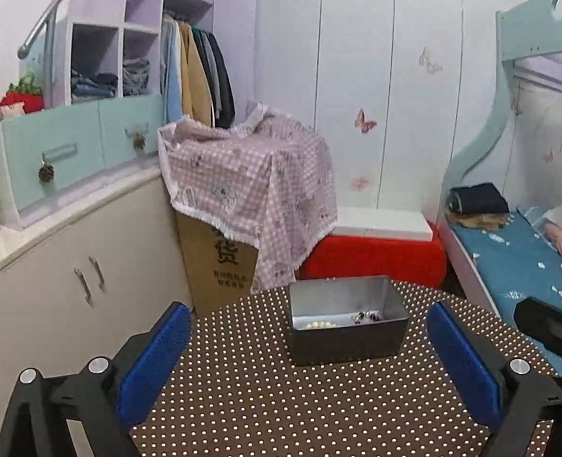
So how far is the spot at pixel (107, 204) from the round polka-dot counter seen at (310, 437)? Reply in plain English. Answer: The estimated distance from the round polka-dot counter seen at (310, 437) to the spot at pixel (107, 204) is 0.84 m.
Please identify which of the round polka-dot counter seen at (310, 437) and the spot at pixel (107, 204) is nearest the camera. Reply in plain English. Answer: Between the round polka-dot counter seen at (310, 437) and the spot at pixel (107, 204), the one that comes first in depth is the round polka-dot counter seen at (310, 437).
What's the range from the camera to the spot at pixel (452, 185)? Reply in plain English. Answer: As far as I can tell, the spot at pixel (452, 185) is 1.47 m from the camera.
